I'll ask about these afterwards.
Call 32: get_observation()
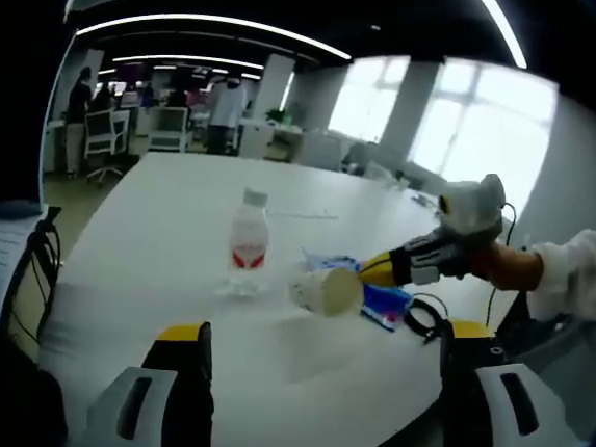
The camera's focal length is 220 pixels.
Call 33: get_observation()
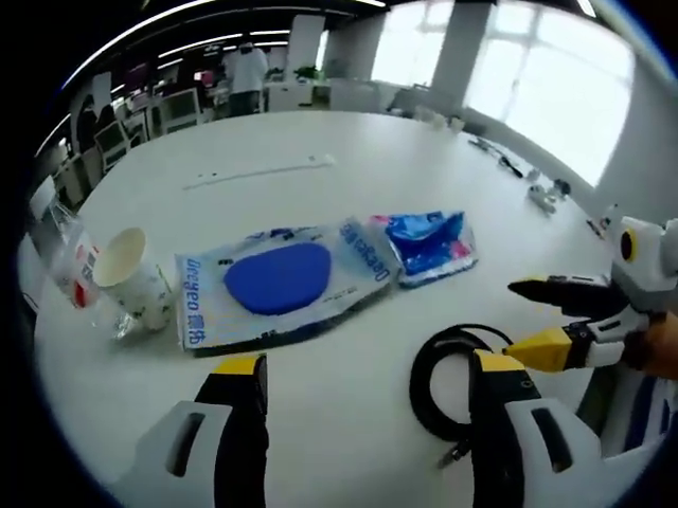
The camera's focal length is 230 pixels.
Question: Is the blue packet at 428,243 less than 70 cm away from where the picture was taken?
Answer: yep

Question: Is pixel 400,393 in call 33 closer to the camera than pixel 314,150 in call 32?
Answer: yep

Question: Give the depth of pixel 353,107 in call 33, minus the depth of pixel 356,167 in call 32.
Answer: -74 cm

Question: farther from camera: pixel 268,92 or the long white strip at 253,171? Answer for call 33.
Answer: pixel 268,92

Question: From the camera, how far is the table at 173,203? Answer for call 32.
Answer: roughly 54 cm

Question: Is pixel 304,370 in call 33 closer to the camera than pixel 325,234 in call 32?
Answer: yep

